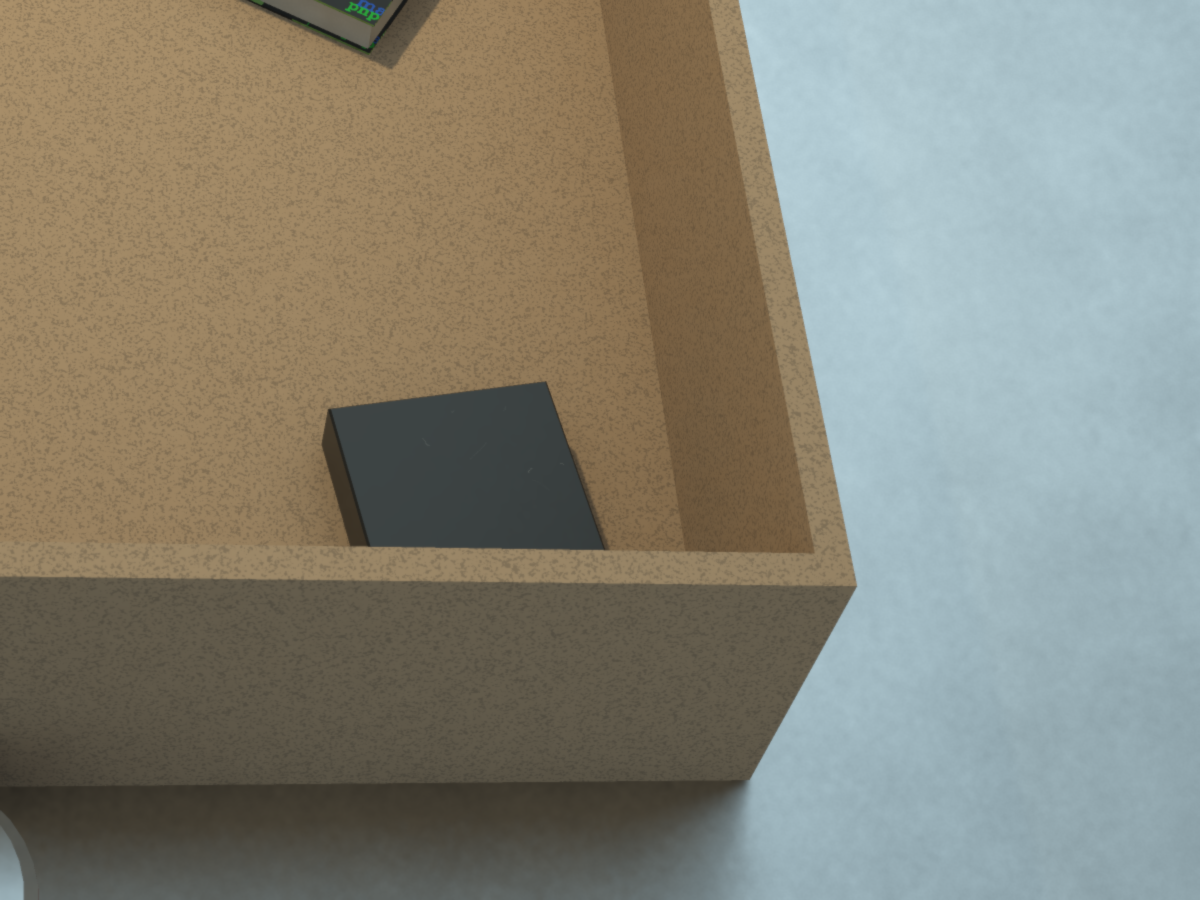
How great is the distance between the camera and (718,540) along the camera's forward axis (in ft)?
2.439

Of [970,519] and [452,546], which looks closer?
[452,546]

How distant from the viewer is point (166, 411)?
2.535 feet

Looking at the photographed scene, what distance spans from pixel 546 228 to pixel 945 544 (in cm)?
18.9

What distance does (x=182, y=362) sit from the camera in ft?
2.578

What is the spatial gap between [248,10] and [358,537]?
253mm

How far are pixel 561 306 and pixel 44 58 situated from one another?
0.215 m

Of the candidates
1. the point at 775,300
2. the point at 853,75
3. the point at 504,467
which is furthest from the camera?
the point at 853,75

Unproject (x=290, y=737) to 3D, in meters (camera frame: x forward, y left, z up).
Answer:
(0.681, 0.092, -0.086)

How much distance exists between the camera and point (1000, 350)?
2.852 ft

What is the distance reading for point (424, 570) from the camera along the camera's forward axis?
2.029ft

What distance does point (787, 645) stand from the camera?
668 mm

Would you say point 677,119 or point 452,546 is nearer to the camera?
point 452,546

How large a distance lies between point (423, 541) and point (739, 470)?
0.104m

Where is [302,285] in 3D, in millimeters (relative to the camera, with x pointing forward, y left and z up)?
(816, 106, 59)

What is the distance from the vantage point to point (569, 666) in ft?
2.179

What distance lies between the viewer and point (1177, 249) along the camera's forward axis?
92.0 cm

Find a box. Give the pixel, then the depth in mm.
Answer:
(459, 472), 755 mm
